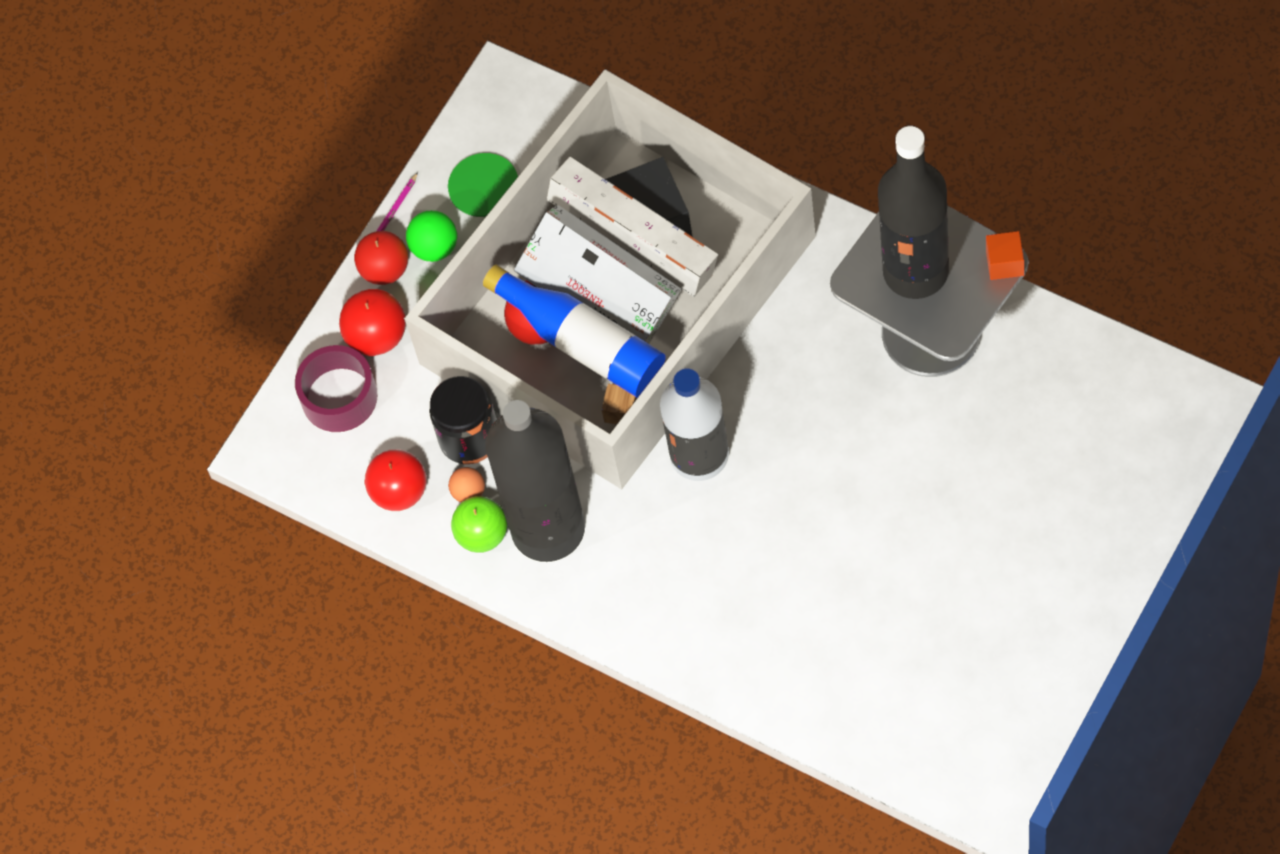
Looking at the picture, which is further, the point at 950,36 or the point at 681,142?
the point at 950,36

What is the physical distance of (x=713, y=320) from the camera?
4.281m

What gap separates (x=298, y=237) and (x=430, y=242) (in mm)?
1122

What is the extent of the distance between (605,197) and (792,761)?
2.309ft

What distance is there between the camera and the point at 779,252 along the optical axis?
4.356m

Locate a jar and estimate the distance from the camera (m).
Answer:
(461,419), 4.265 m

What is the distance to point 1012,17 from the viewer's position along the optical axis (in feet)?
18.261

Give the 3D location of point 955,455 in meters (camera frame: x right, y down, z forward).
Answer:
(0.368, 0.033, 4.300)

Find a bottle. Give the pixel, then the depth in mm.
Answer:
(535, 482), 4090 mm

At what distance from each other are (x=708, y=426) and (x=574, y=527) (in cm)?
19.9

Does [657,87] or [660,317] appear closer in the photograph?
[660,317]

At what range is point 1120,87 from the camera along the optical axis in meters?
5.498

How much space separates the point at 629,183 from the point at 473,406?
0.348m

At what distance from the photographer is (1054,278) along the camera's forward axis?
537.1 cm

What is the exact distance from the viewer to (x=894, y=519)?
427.2 cm

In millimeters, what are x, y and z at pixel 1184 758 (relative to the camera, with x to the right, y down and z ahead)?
(693, 422, 4700)

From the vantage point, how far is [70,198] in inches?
219.51

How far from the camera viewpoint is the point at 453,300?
14.341ft

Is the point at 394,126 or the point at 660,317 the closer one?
the point at 660,317
